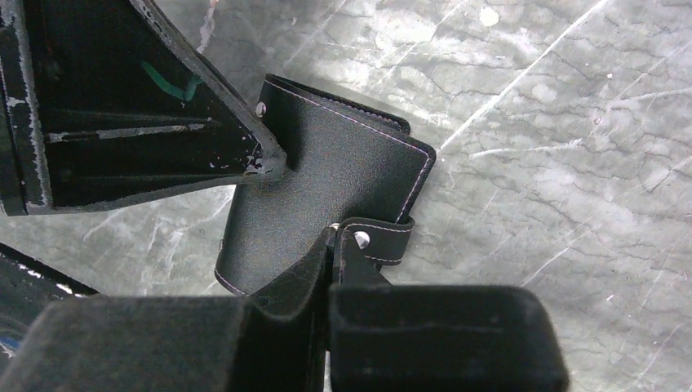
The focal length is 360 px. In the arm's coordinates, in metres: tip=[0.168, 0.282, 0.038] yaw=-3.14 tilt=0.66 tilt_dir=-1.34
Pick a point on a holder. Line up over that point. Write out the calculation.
Holder: pixel (326, 180)
Where the gripper would land: (352, 217)
Offset right in the image ≈ -0.009 m
Offset up in the image ≈ 0.022 m
Image right, in the arm's axes = (cos(yaw), sin(yaw)) = (cos(-3.14), sin(-3.14)) = (-1.000, -0.002)
Image up, in the arm's axes = (-sin(yaw), cos(yaw)) = (0.002, -1.000)
Move = offset right × image right + offset up × image up = -0.009 × (-1.000, -0.002) + 0.022 × (0.002, -1.000) = (0.009, -0.022) m
Target = tip + move = (0.168, 0.282) + (0.009, -0.022) = (0.177, 0.260) m
Distance to move = √(0.009² + (-0.022)²) = 0.024 m
Lined up to begin with (within 0.02 m)? 0.024 ≥ 0.02, so no
